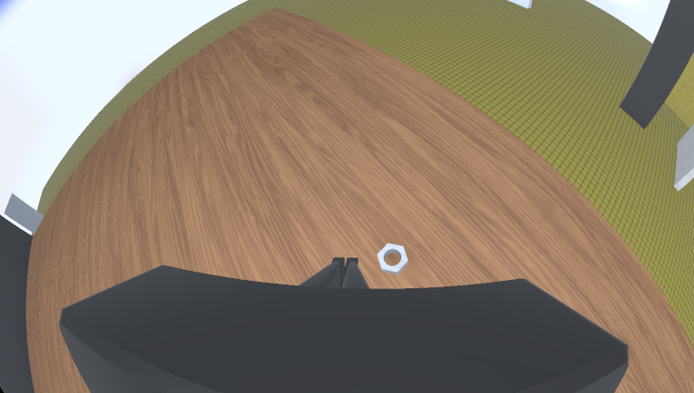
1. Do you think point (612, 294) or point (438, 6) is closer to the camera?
point (612, 294)
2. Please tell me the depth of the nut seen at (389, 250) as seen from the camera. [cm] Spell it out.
eighteen centimetres
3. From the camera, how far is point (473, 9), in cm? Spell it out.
one hundred sixty-one centimetres
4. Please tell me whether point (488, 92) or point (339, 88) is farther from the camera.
point (488, 92)
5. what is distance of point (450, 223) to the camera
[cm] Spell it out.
nineteen centimetres
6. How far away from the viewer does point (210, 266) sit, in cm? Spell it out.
twenty-one centimetres
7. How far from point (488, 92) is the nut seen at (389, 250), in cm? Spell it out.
one hundred thirty centimetres
